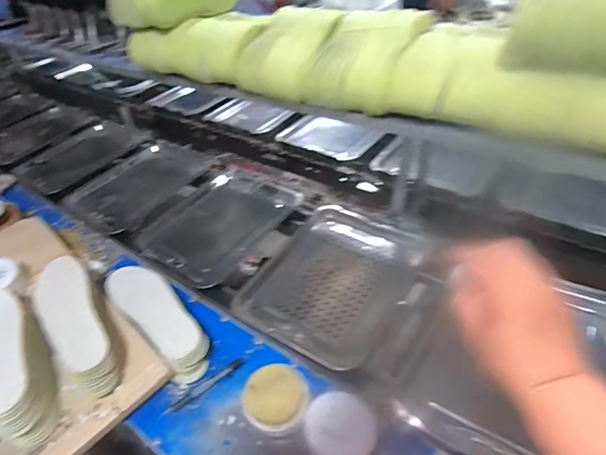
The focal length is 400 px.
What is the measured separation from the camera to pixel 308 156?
1.098m

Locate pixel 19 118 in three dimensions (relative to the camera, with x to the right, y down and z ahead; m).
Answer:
(-1.149, -0.441, 1.532)

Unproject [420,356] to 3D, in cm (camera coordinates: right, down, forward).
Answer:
(18.3, 20.4, 65.0)

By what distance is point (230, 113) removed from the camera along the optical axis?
1.480 meters

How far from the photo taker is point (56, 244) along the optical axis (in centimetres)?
94.9

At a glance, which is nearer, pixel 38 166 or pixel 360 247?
pixel 360 247

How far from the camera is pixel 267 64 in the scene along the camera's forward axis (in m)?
0.596

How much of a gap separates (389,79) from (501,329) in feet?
1.045

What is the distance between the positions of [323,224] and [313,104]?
1.206ft

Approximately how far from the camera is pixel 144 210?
99.0 cm

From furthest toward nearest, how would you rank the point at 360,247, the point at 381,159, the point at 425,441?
1. the point at 381,159
2. the point at 360,247
3. the point at 425,441

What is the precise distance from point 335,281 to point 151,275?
361 millimetres

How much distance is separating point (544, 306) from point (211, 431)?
0.521 m

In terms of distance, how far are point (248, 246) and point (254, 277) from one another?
0.086 metres

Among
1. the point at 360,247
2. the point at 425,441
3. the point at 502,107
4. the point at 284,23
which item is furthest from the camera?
the point at 360,247

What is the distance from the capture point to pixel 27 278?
30.03 inches

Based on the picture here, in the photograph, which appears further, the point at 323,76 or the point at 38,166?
the point at 38,166

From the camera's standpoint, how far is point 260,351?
72.3 cm

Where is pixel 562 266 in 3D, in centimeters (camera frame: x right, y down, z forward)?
(74.4, 11.4, 122.8)

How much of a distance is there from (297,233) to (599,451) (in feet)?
2.123

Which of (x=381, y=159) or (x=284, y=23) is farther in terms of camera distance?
(x=381, y=159)

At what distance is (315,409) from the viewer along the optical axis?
627 millimetres

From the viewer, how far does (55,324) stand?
2.305 ft
